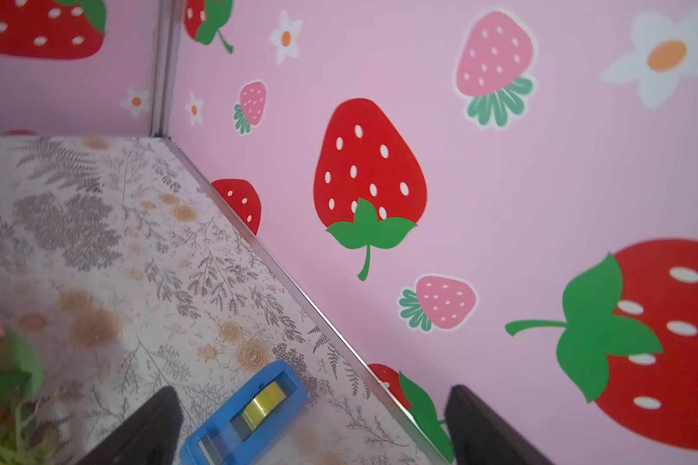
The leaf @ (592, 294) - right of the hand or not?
yes
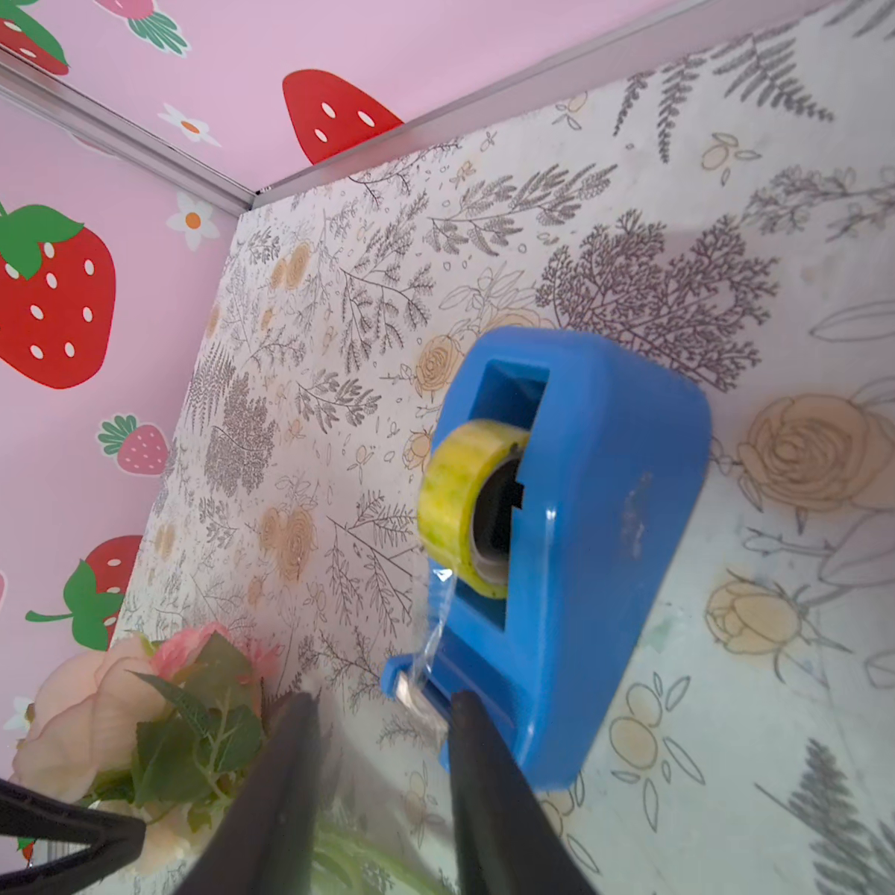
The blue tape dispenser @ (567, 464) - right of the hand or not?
yes
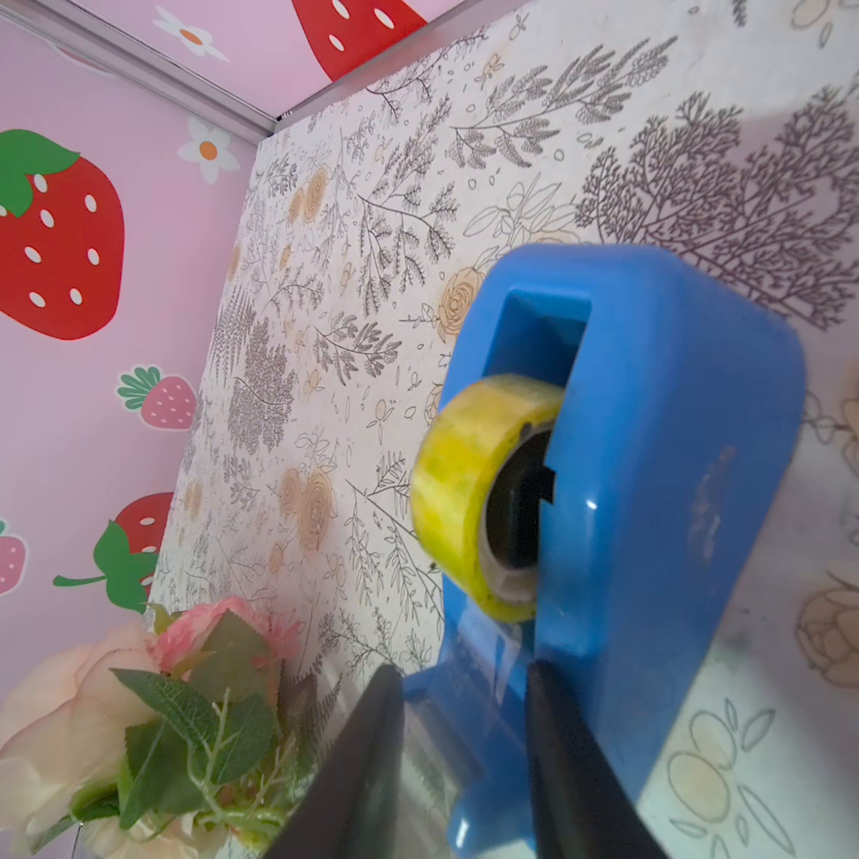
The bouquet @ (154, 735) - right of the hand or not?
no
